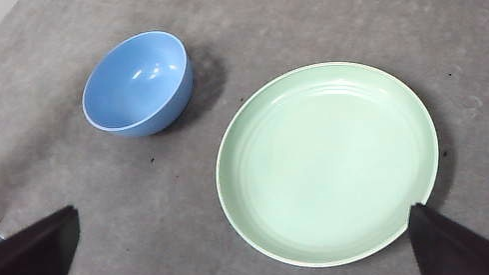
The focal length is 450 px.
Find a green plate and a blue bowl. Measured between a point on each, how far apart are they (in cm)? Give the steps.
Green plate: pixel (327, 156), depth ≈ 41.9 cm
Blue bowl: pixel (139, 87), depth ≈ 55.9 cm
Offset across the image ≈ 22.0 cm
Depth offset = 55.9 − 41.9 = 14.0 cm
Distance = √(offset across the image² + depth offset²) = √(22.0² + 14.0²) = 26.1 cm
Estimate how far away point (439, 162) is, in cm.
38.4
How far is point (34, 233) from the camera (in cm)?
10.4
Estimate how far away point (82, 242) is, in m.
0.477
